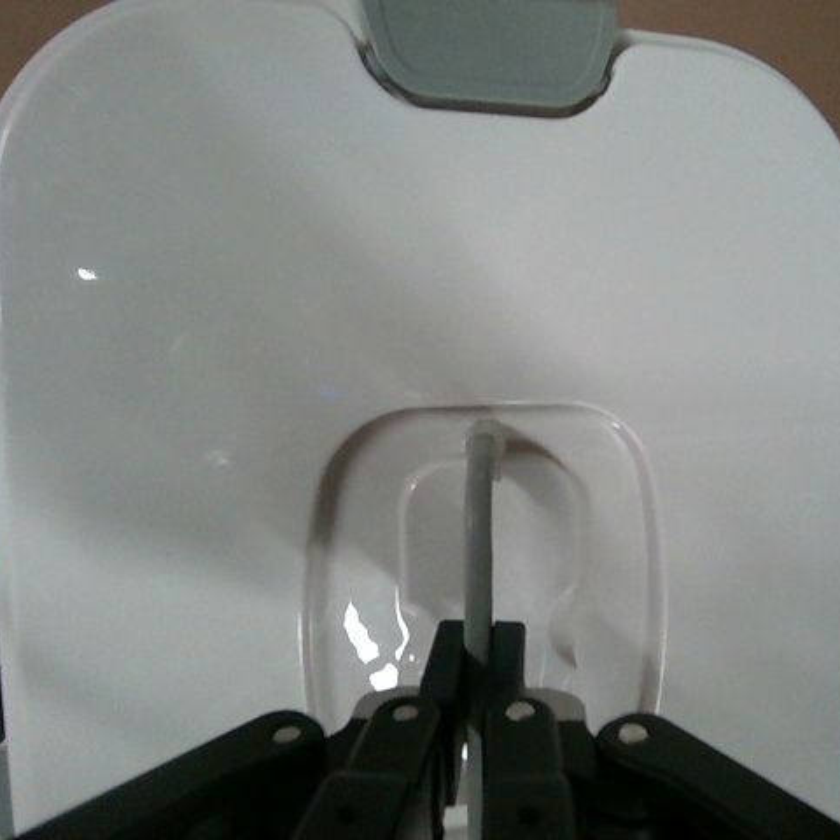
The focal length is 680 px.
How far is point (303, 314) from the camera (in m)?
0.18
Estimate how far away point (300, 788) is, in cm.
10.7
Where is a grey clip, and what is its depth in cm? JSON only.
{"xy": [518, 56], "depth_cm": 17.3}
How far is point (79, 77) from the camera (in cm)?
15.5
